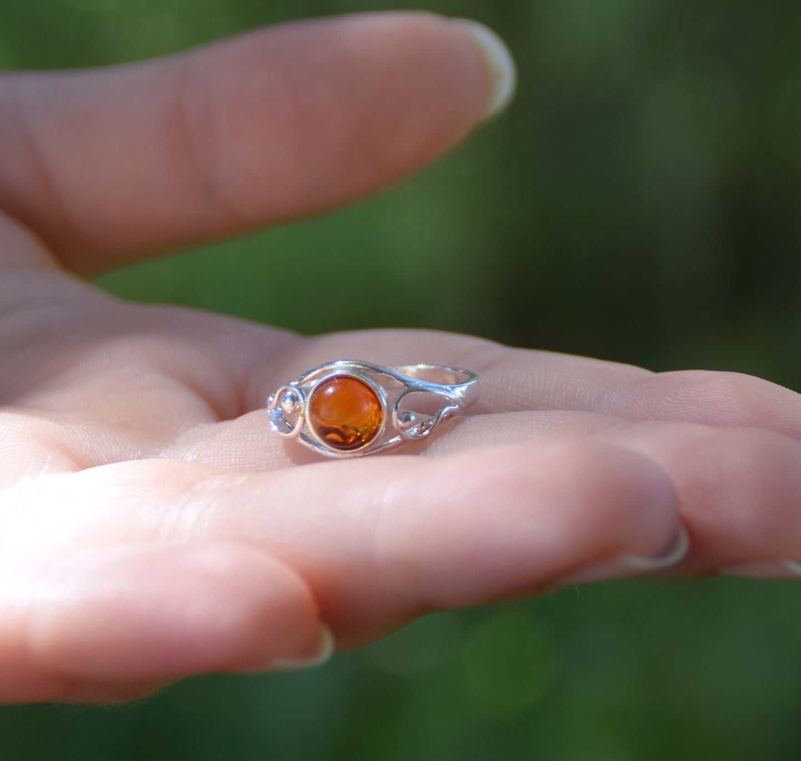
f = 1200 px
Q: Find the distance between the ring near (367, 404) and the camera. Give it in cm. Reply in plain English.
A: 11.0 cm, roughly.
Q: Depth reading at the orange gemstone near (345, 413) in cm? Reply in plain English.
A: That's 10.9 cm.
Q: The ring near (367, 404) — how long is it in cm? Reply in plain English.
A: It comes to about 1.9 cm.
